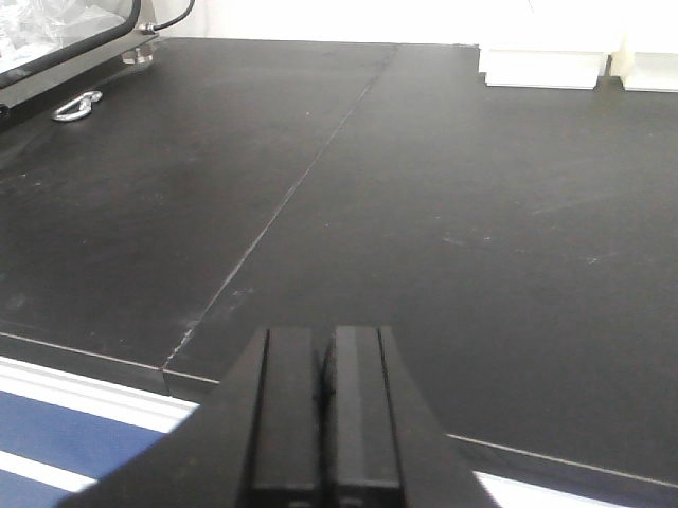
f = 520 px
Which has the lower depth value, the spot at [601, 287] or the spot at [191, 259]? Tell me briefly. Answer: It looks like the spot at [601, 287] is nearer.
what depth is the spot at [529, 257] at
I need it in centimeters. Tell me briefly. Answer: It's 37.6 cm away.
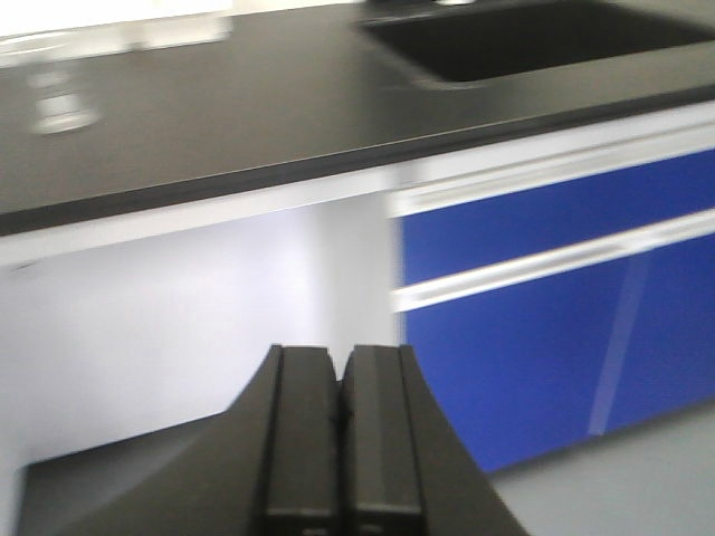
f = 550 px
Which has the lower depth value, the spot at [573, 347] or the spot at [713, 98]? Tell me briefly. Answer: It looks like the spot at [713, 98] is nearer.
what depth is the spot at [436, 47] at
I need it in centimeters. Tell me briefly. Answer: It's 101.9 cm away.
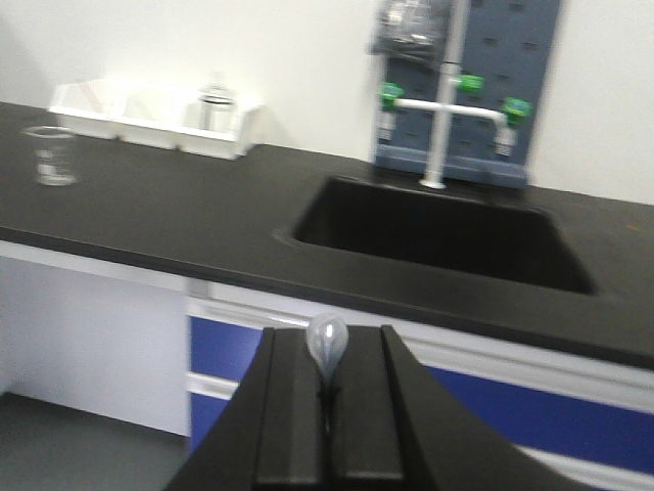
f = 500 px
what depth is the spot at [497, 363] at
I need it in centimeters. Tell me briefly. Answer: It's 72.0 cm away.
